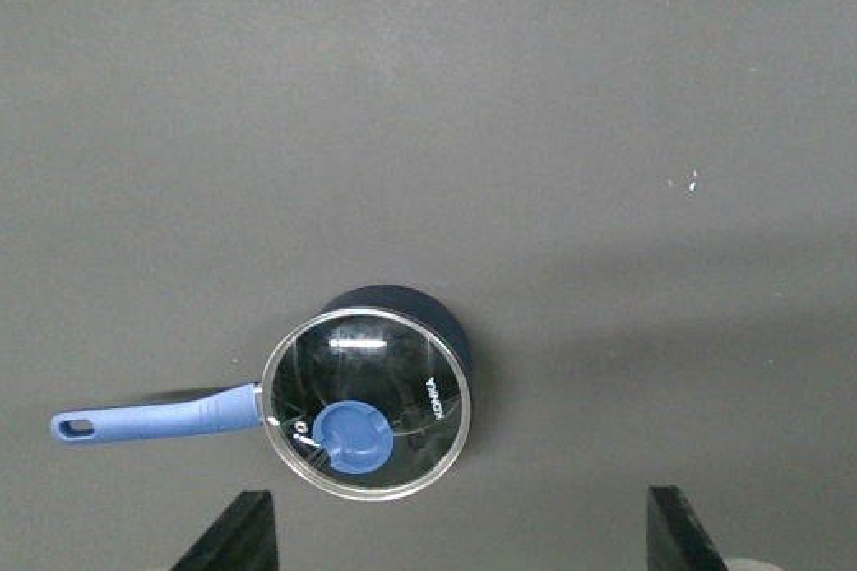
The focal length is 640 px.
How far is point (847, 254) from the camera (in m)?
0.559
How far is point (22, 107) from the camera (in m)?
0.538
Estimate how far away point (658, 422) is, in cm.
60.6
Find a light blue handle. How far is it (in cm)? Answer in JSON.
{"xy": [222, 412], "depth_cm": 53.6}
